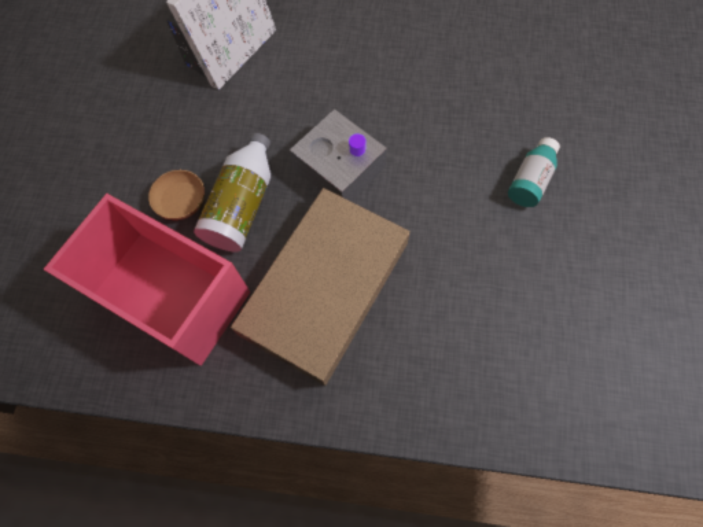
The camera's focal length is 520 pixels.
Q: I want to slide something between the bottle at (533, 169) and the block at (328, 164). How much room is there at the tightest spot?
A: 0.185 meters.
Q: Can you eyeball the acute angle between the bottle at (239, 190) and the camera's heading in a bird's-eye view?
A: 19 degrees.
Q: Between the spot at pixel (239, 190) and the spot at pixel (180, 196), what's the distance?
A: 0.122 meters.
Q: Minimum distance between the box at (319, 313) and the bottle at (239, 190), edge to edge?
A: 0.056 meters.
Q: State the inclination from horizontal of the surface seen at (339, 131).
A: 0 degrees.
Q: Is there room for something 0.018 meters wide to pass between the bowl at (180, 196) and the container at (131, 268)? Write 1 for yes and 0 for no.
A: 1
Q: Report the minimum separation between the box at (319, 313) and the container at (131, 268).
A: 0.020 meters.
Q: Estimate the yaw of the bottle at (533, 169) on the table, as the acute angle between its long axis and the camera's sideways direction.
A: 61 degrees.
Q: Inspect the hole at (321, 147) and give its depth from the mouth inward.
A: 0.009 meters.
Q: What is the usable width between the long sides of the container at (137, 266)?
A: 0.106 meters.
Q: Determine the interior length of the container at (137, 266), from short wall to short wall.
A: 0.181 meters.
